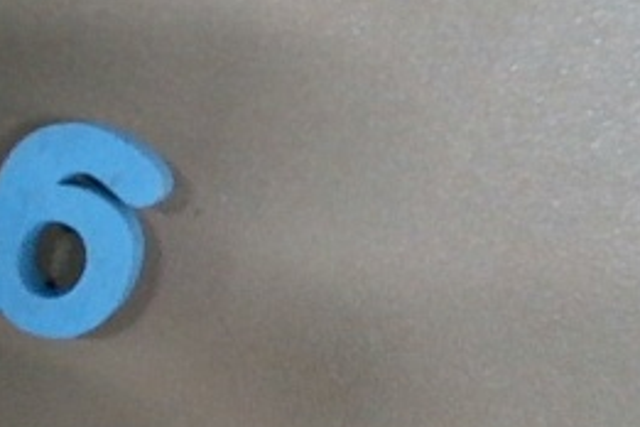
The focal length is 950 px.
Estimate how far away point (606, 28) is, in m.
0.140
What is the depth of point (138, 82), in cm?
14.3
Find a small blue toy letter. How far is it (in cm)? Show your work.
Pixel: (82, 177)
Endpoints: (28, 332), (104, 127)
Size in pixels = √((104 - 28)² + (332 - 127)²) = 219 px
True size ≈ 3.3 cm
Depth = focal length · true size / size in pixels = 950 · 3.3 / 219 = 14.3 cm
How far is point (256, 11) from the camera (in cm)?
14.1
